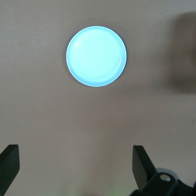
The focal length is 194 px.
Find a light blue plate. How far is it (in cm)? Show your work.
Location: (96, 55)
Edges: (66, 56), (126, 56)
Apparent span = 126 − 66 = 60 px
True span ≈ 18.7 cm
Distance from the camera = focal length × true span ÷ apparent span = 194 × 18.7 ÷ 60 = 60.5 cm
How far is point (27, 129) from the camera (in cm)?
66.7
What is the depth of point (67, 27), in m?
0.599
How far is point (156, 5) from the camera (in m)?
0.582
